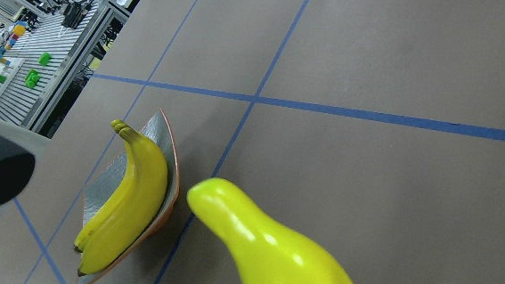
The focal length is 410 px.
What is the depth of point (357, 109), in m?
0.466
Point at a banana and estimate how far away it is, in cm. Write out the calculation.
Pixel: (142, 198)
Edges: (113, 260), (148, 138)
Size in the image = √((148 - 113)² + (260 - 138)²) = 127 px
Actual size ≈ 16.7 cm
Depth = focal length · actual size / size in the image = 410 · 16.7 / 127 = 53.9 cm
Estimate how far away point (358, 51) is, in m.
0.512
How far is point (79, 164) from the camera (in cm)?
93.5
